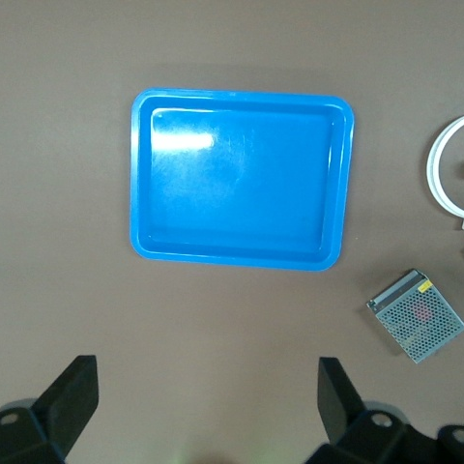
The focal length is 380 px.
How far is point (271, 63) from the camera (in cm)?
56.9
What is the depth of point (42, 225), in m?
0.636
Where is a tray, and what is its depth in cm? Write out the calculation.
Position in the image: (240, 173)
Opposite edges: (131, 174), (346, 184)
Size in the image = sqrt((346 - 131)^2 + (184 - 174)^2) = 215 px
Physical size ≈ 33.2 cm
Depth = focal length * physical size / size in the image = 380 * 33.2 / 215 = 58.7 cm
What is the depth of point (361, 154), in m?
0.586
